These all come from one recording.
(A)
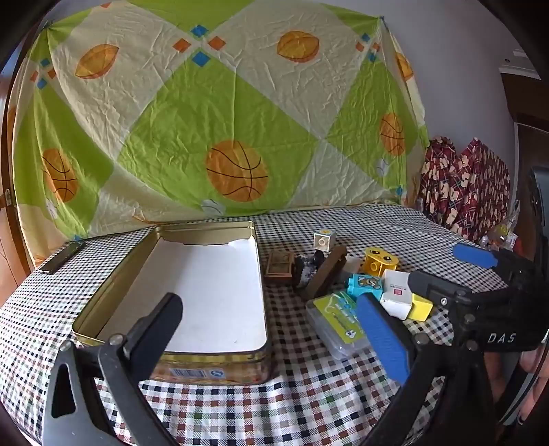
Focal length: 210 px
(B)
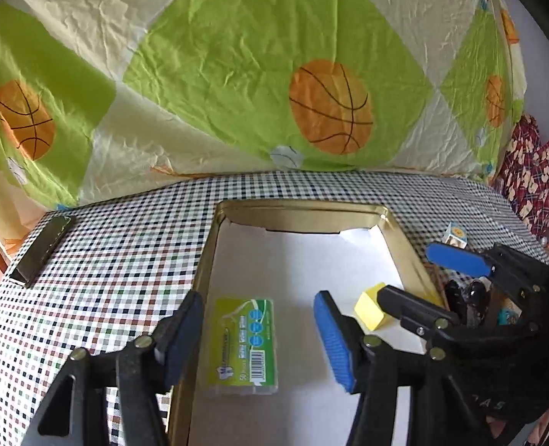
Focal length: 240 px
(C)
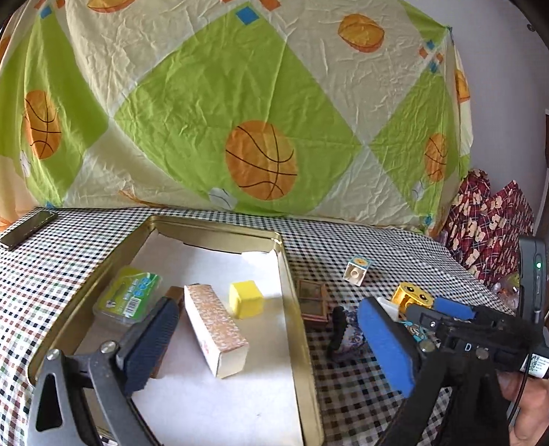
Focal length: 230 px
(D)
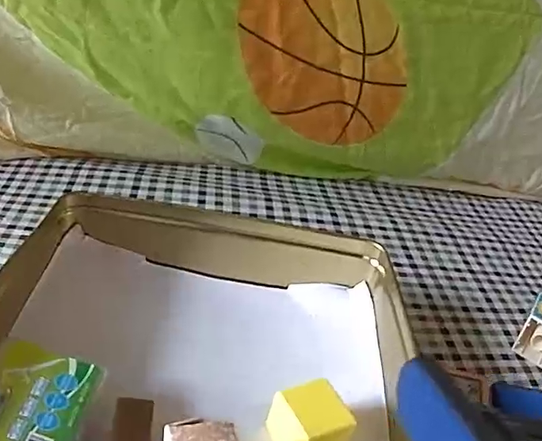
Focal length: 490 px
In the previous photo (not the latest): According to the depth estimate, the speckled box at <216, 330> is 148 mm from the camera.
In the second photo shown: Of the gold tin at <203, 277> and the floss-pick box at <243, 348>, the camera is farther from the gold tin.
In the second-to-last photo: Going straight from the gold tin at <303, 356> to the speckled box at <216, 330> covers 67 mm.
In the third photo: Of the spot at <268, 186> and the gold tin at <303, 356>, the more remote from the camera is the spot at <268, 186>.
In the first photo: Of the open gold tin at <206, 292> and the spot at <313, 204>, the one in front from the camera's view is the open gold tin at <206, 292>.
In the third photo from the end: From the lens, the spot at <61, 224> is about 273 mm away.
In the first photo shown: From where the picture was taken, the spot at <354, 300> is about 232 mm away.
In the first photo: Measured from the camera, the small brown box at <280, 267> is 301 mm away.
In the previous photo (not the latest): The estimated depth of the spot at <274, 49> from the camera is 345 mm.
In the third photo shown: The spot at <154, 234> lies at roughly 304 mm from the camera.
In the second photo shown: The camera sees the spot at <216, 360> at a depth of 130 mm.
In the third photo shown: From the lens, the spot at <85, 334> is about 132 mm away.
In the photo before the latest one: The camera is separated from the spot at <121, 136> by 345 mm.
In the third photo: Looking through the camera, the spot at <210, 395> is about 129 mm away.
